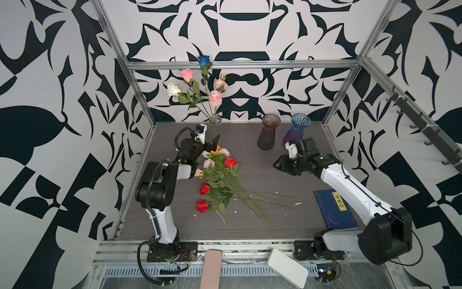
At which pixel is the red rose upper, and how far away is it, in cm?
(230, 162), 97.8 cm
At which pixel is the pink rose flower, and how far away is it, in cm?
(187, 74), 84.2 cm
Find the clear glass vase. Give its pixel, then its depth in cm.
(214, 119), 99.9 cm
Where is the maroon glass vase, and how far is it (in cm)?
(267, 135), 101.3 cm
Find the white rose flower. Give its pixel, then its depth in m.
(173, 89), 0.766 m
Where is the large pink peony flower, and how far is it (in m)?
(215, 97), 0.881 m
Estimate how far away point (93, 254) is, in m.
0.747
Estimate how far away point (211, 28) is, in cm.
83.9
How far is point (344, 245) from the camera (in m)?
0.554
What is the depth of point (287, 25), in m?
0.834
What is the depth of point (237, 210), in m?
0.866
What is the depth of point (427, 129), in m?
0.604
